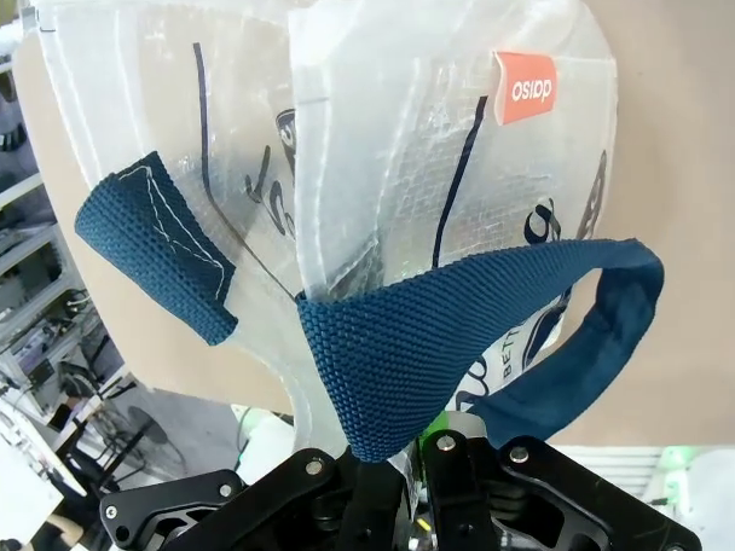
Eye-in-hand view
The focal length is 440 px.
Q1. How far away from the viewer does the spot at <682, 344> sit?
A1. The z-distance from the camera to the spot at <682, 344> is 33.2 centimetres.

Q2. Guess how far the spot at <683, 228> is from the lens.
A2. Looking through the camera, the spot at <683, 228> is about 28.6 centimetres away.

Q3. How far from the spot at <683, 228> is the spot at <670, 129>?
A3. The distance of the spot at <670, 129> from the spot at <683, 228> is about 8.2 centimetres.

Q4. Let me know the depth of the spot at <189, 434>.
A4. The estimated depth of the spot at <189, 434> from the camera is 268.5 centimetres.

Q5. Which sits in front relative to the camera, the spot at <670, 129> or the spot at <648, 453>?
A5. The spot at <670, 129> and the spot at <648, 453> differ in depth, and the closer of them is the spot at <670, 129>.

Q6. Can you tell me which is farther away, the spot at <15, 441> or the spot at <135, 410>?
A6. When the spot at <15, 441> and the spot at <135, 410> are compared by camera distance, the farther is the spot at <135, 410>.

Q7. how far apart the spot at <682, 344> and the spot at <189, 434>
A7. The estimated distance from the spot at <189, 434> to the spot at <682, 344> is 297.6 centimetres.

